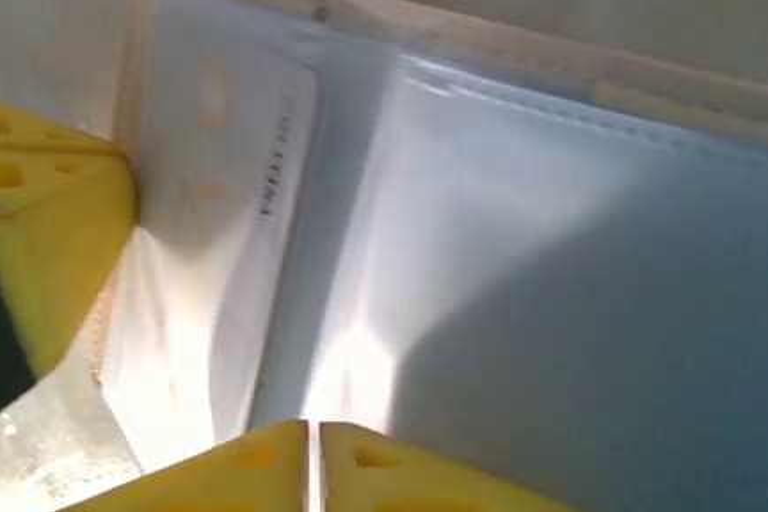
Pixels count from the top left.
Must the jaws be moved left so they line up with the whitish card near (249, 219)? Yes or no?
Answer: yes
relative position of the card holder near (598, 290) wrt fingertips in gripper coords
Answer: right 35 mm, then up 23 mm, then forward 5 mm
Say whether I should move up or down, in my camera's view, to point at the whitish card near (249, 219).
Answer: up
